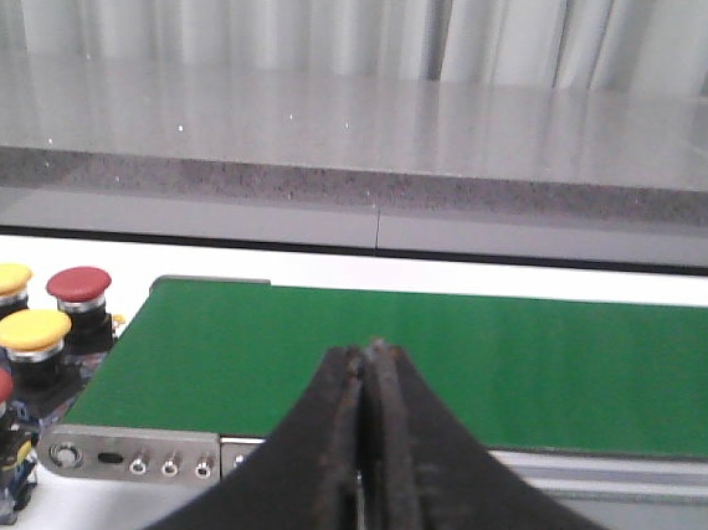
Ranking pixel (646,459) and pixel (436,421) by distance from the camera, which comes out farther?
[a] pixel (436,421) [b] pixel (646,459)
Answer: [b] pixel (646,459)
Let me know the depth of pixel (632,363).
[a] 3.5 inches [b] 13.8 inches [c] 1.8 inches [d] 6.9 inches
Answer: [b] 13.8 inches
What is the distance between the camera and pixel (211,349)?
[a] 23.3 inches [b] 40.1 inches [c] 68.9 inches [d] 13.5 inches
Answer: [d] 13.5 inches
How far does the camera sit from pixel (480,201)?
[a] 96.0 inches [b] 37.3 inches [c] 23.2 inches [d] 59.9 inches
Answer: [c] 23.2 inches
